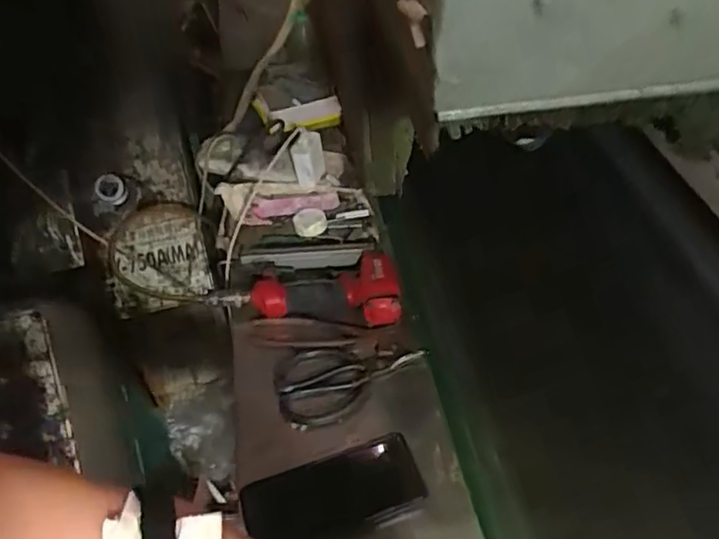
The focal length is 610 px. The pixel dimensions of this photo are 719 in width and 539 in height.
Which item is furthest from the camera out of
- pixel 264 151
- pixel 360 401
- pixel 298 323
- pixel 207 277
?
pixel 264 151

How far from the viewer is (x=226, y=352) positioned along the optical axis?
1.271 metres

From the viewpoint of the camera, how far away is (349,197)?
3.341ft

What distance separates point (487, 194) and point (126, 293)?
2.273ft

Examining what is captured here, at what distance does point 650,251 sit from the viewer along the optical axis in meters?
1.057

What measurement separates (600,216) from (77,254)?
35.48 inches

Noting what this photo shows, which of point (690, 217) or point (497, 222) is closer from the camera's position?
point (690, 217)

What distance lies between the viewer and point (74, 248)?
107.7cm

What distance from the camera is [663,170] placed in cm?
93.6

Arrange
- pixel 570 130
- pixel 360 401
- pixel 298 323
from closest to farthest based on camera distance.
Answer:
pixel 360 401, pixel 298 323, pixel 570 130

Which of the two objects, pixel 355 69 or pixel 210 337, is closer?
pixel 355 69

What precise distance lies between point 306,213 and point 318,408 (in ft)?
1.196

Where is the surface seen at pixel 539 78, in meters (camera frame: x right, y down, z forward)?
(0.142, -0.151, 0.473)

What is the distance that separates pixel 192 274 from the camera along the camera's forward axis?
46.45 inches

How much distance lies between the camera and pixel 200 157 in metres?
1.142

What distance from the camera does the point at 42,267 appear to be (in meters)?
1.060

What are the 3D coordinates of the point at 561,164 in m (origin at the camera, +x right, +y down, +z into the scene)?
(0.360, -0.187, 1.066)

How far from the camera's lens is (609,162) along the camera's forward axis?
0.997 meters

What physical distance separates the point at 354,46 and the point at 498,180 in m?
0.470

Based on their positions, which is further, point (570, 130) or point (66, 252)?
point (66, 252)

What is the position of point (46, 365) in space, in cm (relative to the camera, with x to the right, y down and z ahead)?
(-39.0, 12.0, 79.4)

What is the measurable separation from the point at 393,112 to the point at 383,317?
1.308 feet

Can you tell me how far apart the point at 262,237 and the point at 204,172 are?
0.292 meters
